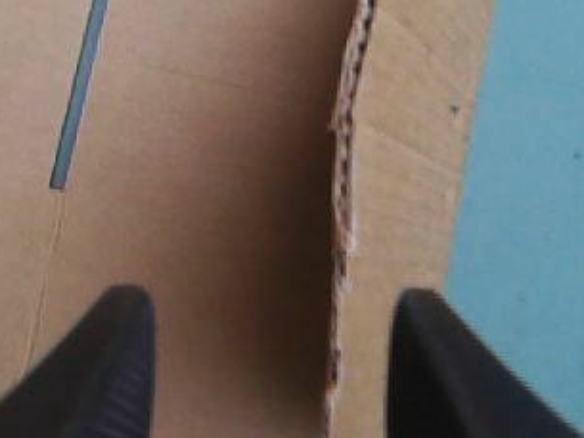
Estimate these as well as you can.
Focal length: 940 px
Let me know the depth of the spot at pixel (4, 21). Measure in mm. 232
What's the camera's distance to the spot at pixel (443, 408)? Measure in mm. 97
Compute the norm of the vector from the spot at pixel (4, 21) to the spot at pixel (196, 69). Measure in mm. 49
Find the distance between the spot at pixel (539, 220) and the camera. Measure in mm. 261
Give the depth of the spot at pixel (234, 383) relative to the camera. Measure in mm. 245
